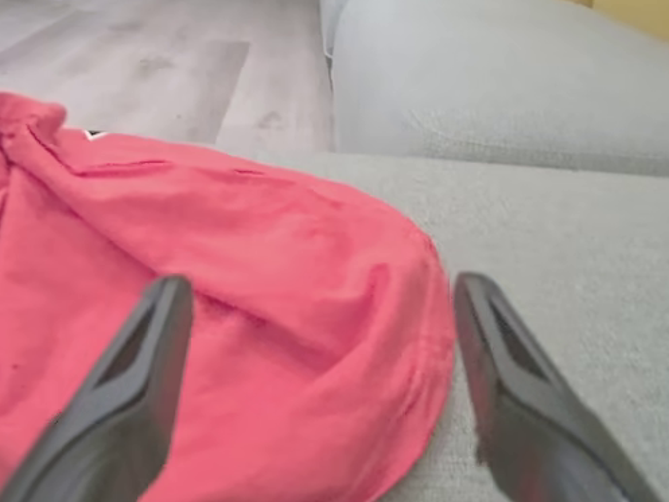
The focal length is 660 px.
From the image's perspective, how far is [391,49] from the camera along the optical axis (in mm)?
936

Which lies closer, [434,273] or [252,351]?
[252,351]

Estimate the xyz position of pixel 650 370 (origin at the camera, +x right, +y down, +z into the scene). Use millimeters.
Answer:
(127, 48, 265)

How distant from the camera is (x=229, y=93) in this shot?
5.772 ft

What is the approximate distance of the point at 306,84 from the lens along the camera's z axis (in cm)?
189.1

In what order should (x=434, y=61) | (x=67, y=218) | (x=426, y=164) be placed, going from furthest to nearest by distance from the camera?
(x=434, y=61) → (x=426, y=164) → (x=67, y=218)

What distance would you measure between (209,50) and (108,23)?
491 millimetres

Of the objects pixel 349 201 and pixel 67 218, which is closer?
pixel 67 218

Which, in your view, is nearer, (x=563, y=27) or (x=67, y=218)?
(x=67, y=218)

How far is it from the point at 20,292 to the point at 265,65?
1.92 meters

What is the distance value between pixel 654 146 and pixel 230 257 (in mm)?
550

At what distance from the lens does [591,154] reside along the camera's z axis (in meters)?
0.64

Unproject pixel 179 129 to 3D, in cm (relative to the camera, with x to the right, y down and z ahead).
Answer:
(-35.1, -27.6, 148.4)

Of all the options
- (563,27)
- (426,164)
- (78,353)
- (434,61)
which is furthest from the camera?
(563,27)

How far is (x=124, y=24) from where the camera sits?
2.35 meters

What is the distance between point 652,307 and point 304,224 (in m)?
0.17

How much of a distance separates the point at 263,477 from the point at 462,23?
0.93m

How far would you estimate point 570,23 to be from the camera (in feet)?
3.73

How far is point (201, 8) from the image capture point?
2752mm

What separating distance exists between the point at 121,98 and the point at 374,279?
1538 millimetres

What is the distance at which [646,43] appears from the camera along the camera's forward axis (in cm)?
106.6

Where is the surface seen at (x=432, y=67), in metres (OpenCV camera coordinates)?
(0.119, -0.222, 0.796)

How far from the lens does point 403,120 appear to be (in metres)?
0.71
